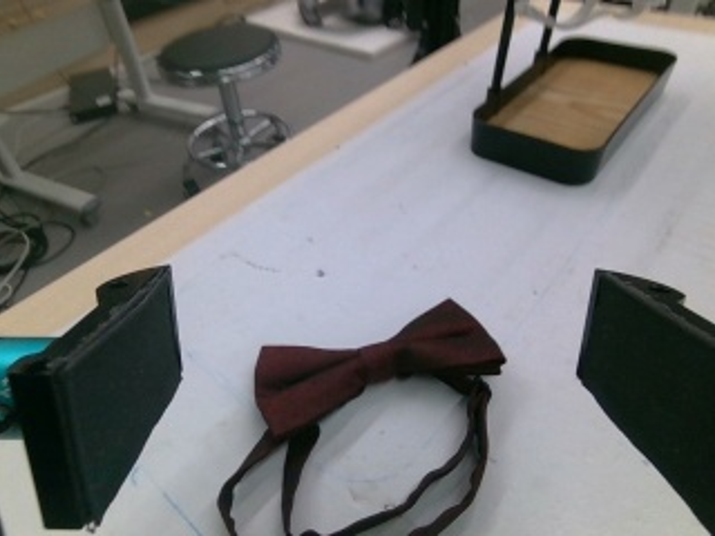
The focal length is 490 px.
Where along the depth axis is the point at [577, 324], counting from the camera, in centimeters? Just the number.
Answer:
26.8
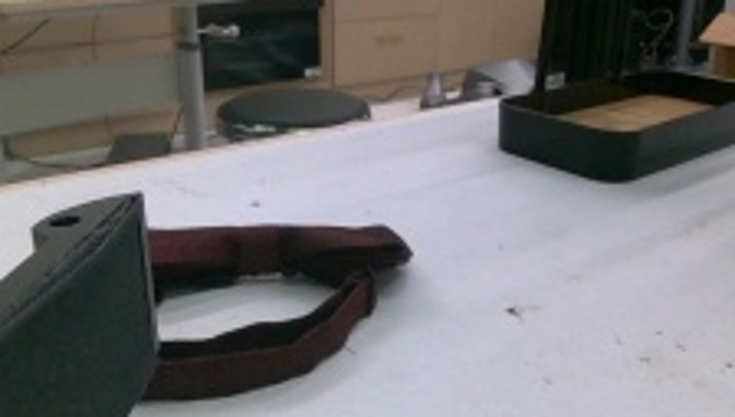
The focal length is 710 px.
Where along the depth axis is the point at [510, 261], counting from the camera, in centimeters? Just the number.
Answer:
30.7
